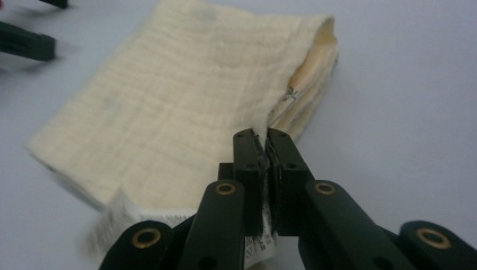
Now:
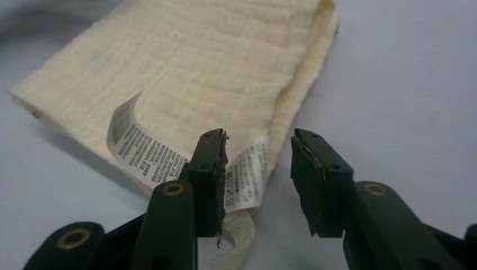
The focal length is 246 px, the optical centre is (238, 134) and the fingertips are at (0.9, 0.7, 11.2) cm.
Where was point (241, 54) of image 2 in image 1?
[242, 86]
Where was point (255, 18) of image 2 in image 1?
[254, 45]
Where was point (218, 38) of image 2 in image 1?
[220, 74]
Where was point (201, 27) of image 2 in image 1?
[204, 64]
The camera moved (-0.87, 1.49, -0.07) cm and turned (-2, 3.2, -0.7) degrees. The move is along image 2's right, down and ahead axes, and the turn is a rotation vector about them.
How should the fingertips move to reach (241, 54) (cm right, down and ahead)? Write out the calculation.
Match in image 1: (242, 86)
Lens distortion: small
With the camera's turn undone = (242, 86) rotated by (2, -3.2, 0.7) degrees = (229, 77)
Disparity in y = 77 - 54 = 23 px
Pixels from centre = 77 - 134 = -57 px
Depth = (focal length * move down - pixels from centre * move ahead) / disparity = (246 * 1.49 - (-57) * (-0.07)) / 23 = (366.54 - 3.99) / 23 = 362.55 / 23 = 15.8 cm
Right of the camera = (x - centre x) * depth / focal length = (241 - 238) * 15.8 / 246 = 0.2 cm
Down from the camera = (y - centre y) * depth / focal length = (54 - 134) * 15.8 / 246 = -5.1 cm
Offset = (right, down, depth) - fingertips = (0.2, -5.1, 15.8) - (0.9, 0.7, 11.2) = (-0.7, -5.8, 4.6) cm
Is that point where the fingertips would close? no
